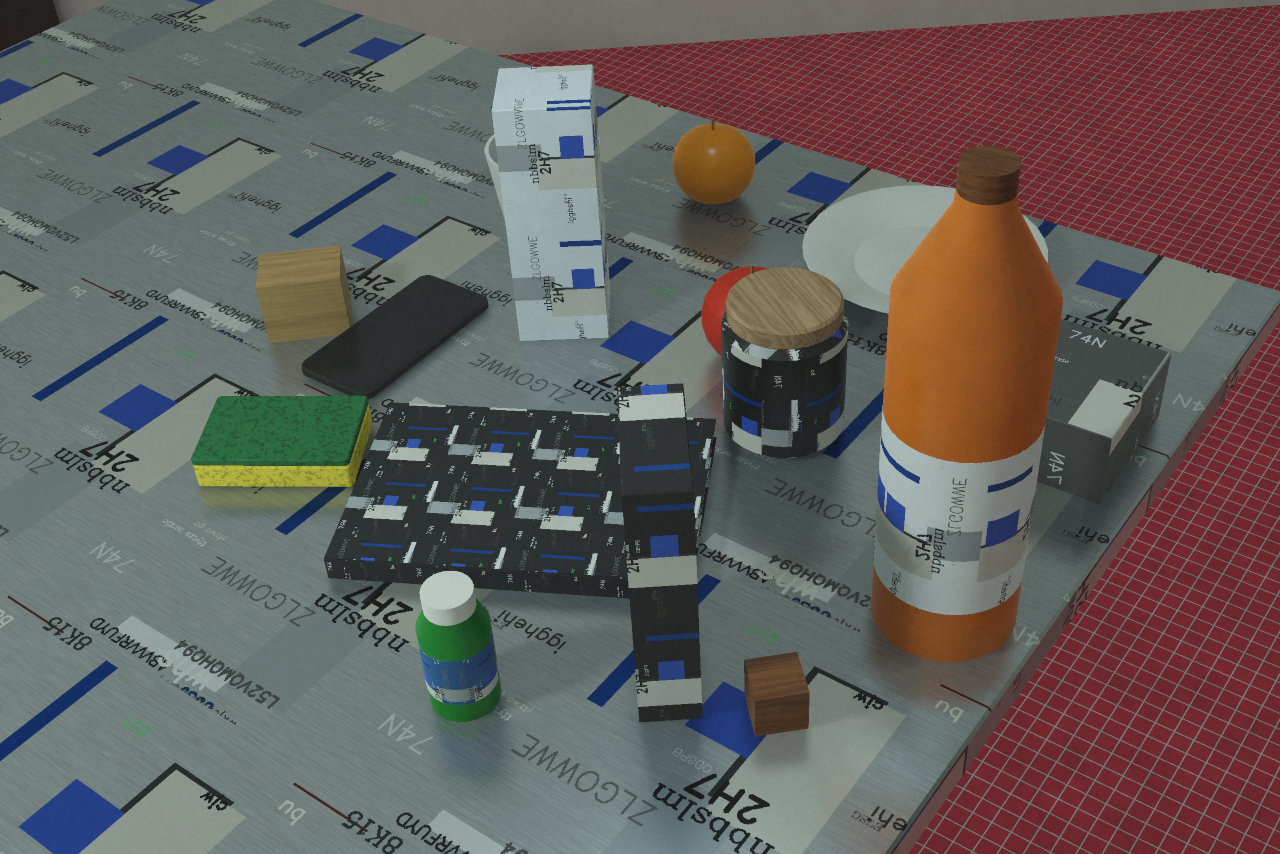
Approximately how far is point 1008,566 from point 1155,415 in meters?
0.26

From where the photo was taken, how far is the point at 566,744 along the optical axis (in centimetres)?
88.4

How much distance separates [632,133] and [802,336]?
0.49 metres

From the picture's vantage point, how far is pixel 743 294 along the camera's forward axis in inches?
40.64

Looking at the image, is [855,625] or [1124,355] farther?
[1124,355]

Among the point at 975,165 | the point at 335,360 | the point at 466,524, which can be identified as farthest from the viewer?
the point at 335,360

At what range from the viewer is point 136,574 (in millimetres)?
1011

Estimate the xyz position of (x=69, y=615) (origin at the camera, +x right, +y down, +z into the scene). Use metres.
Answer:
(-0.362, 0.119, 0.985)

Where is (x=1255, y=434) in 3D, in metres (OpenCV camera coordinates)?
(0.958, 0.012, 2.417)

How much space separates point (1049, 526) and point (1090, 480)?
0.135 feet

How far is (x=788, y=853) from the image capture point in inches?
32.31

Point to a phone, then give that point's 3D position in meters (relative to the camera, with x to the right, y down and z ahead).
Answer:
(394, 336), at (-0.188, -0.069, 1.188)

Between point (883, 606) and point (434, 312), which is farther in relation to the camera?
point (434, 312)

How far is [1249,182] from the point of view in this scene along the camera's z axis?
2987 millimetres

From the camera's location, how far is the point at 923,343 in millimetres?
786

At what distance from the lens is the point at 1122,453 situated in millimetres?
1020

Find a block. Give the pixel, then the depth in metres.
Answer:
[303, 294], 1.180 metres

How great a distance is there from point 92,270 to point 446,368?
1.146 feet

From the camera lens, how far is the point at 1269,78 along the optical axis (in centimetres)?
330.4
